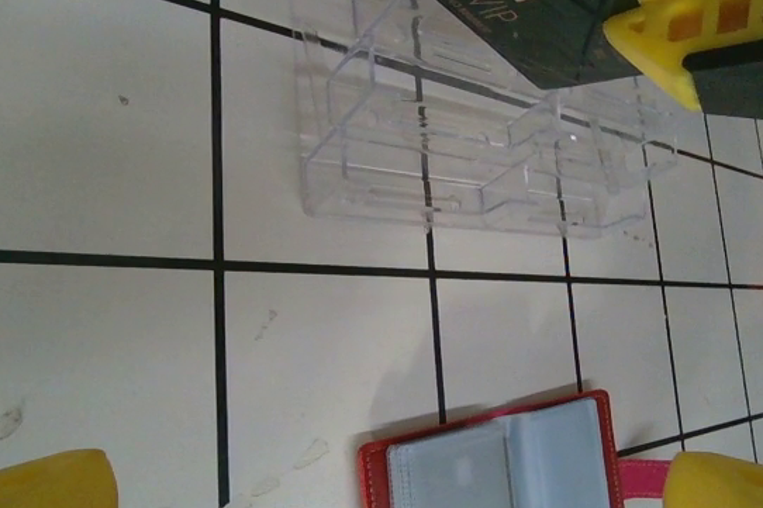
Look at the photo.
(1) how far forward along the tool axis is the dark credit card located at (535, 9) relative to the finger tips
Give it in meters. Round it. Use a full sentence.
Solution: In the pointing direction, the distance still to close between the jaws and the dark credit card located at (535, 9) is 0.13 m.
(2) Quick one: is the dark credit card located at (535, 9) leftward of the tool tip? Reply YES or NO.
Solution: NO
